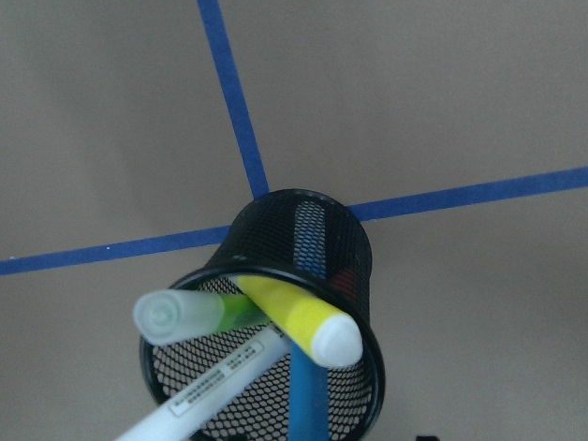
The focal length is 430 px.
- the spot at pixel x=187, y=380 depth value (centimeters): 18
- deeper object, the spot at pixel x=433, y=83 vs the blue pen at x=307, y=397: spot at pixel x=433, y=83
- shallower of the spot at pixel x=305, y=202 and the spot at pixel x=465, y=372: spot at pixel x=305, y=202
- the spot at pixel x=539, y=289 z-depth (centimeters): 23
